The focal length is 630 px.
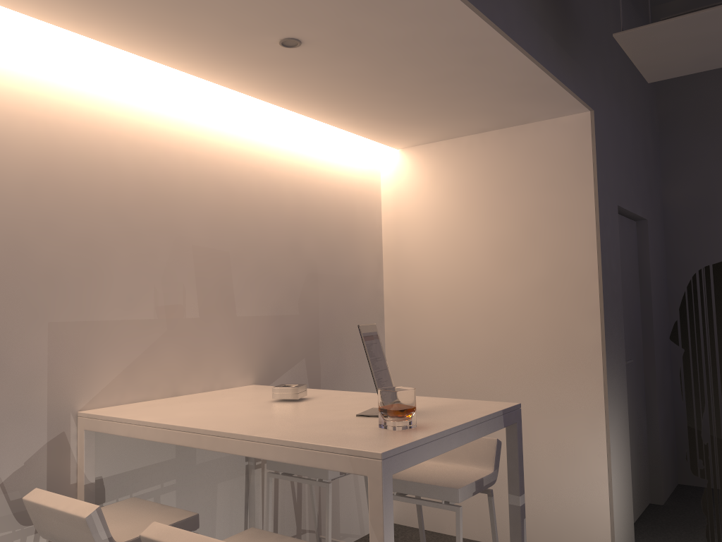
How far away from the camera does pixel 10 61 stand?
242 centimetres

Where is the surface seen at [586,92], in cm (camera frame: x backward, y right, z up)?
(-353, 127, 100)

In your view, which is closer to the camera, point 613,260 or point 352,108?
point 352,108

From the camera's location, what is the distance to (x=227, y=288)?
326cm

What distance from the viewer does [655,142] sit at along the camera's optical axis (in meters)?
5.13

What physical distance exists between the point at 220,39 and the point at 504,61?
1.27 metres

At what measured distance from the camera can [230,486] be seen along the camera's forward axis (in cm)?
320

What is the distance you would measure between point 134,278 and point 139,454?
0.78 metres

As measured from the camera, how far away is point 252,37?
8.40 feet

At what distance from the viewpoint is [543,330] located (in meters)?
3.76

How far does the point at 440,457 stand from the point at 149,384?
1390mm

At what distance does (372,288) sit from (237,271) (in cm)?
126

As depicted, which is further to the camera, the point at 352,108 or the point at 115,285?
the point at 352,108

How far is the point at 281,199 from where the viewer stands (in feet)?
11.9

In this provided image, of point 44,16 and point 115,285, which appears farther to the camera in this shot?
point 115,285

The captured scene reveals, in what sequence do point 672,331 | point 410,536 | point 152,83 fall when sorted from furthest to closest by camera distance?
point 410,536 → point 152,83 → point 672,331

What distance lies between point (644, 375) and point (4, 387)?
4175 mm

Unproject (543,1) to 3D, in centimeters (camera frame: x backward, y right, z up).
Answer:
(-300, 88, 129)

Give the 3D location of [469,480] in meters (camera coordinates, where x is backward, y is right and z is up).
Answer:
(-2.65, 0.46, -0.89)

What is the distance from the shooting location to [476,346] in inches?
158

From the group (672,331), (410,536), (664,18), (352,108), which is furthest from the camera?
(410,536)

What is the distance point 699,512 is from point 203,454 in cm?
350

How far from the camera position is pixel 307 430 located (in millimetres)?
2039
